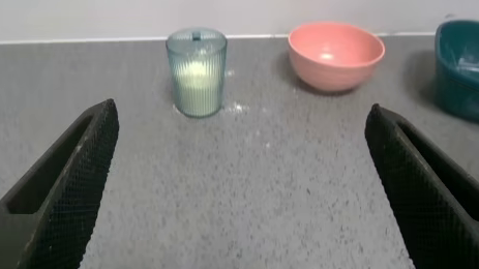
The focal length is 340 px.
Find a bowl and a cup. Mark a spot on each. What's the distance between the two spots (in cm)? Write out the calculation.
Bowl: at (336, 56), depth ≈ 57.4 cm
Cup: at (197, 72), depth ≈ 45.0 cm
Difference in the image plane ≈ 24.0 cm
Depth difference = 57.4 - 45.0 = 12.4 cm
Distance = √(difference in the image plane² + depth difference²) = √(24.0² + 12.4²) = 27.0 cm
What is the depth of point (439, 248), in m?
0.080
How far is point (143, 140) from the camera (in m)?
0.470
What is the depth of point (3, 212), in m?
0.073
